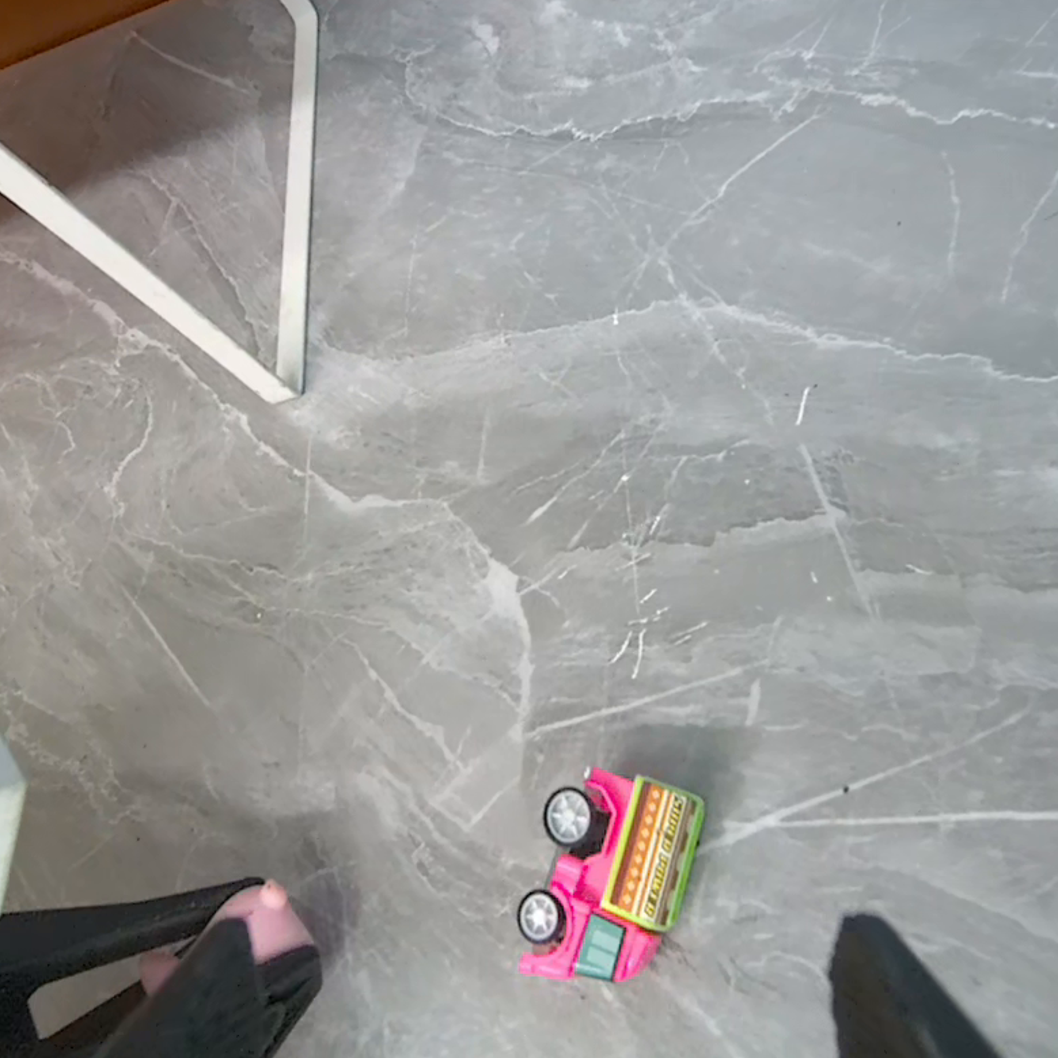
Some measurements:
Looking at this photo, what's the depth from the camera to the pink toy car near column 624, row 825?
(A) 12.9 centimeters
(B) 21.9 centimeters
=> (B)
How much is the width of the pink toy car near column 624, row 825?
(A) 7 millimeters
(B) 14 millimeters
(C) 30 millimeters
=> (C)
